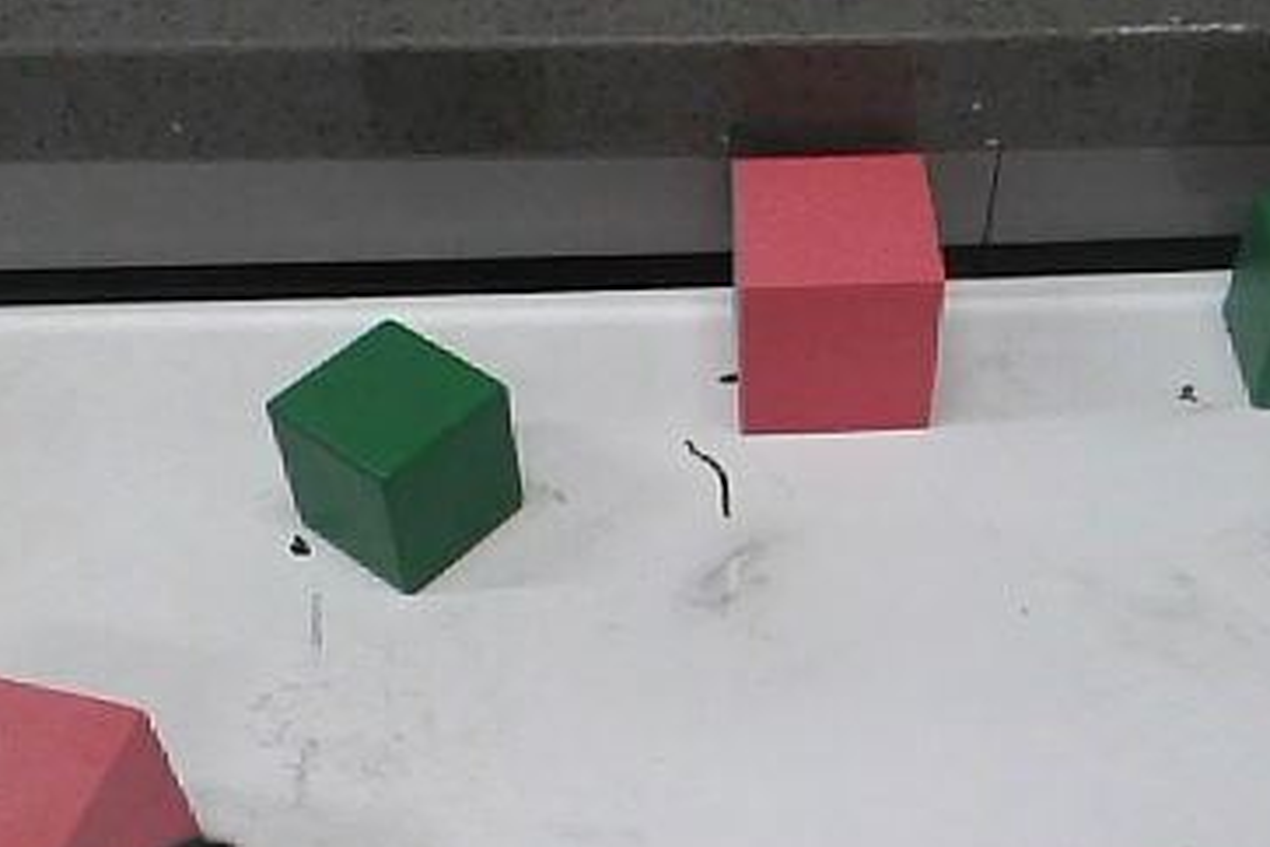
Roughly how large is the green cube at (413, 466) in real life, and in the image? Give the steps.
True span ≈ 6.6 cm
Opposite edges: (329, 358), (473, 543)
Apparent span = √((473 - 329)² + (543 - 358)²) = 234 px
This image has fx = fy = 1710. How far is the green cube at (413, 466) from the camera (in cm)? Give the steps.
Distance from the camera = focal length × true span / apparent span = 1710 × 6.6 / 234 = 48.2 cm
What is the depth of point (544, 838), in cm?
44.3
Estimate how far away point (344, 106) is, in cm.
52.3
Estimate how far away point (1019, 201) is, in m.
0.57
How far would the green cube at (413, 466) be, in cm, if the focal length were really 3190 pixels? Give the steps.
Distance from the camera = focal length × true span / apparent span = 3190 × 6.6 / 234 = 90.0 cm
